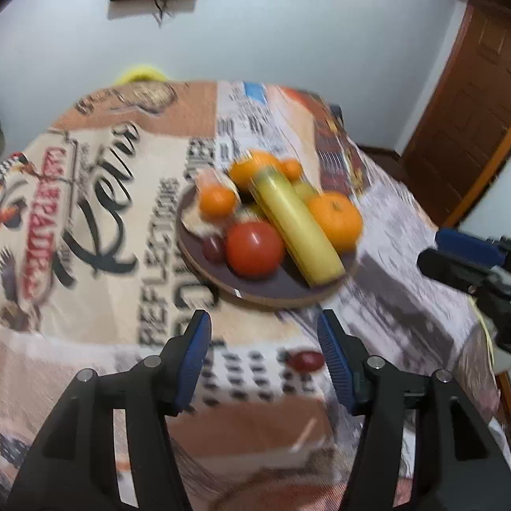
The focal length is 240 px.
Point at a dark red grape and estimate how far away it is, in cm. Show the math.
Position in the image: (213, 245)
Edges: (214, 235), (214, 263)
Span in the image = 263 − 235 = 28 px
Physical span ≈ 2.4 cm
Distance = focal length × physical span ÷ span in the image = 240 × 2.4 ÷ 28 = 20.6 cm
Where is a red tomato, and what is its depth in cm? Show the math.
Position in the image: (255, 247)
Edges: (226, 249), (285, 249)
Span in the image = 285 − 226 = 59 px
Physical span ≈ 4.7 cm
Distance = focal length × physical span ÷ span in the image = 240 × 4.7 ÷ 59 = 19.1 cm
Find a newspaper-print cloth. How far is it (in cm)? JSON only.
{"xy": [69, 272], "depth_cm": 16.9}
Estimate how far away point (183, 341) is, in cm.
8.9
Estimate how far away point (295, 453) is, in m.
0.126
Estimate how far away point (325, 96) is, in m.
1.299
